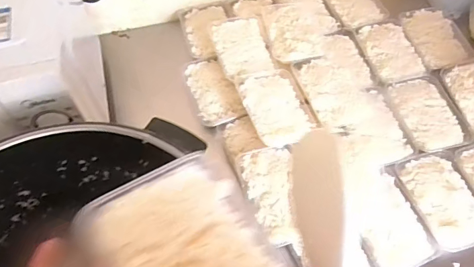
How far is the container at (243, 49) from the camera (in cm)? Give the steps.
Opposite edges: (230, 20), (250, 73)
True size: about 11.8 cm
Size in the image = sqrt((250 - 230)^2 + (73 - 20)^2) = 57 px
Focal length: about 380 px
Depth = focal length * true size / size in the image = 380 * 11.8 / 57 = 78.7 cm
